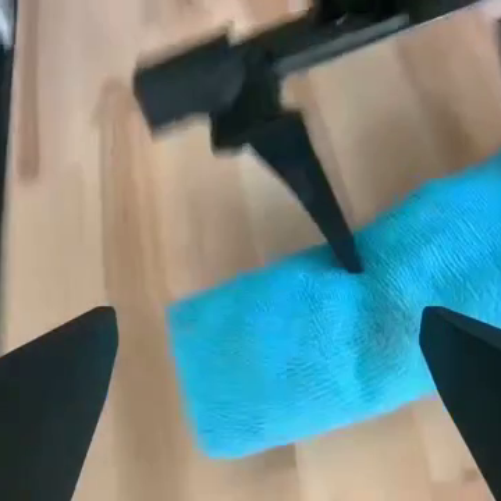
Which way and how far, horizontally and vertically, to line the fingers up with the turquoise towel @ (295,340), in cm? Roughly is fine. right by 1 cm, down by 3 cm
I need the approach-axis distance from the fingertips to the turquoise towel. In cm, please. Roughly is fine. about 5 cm
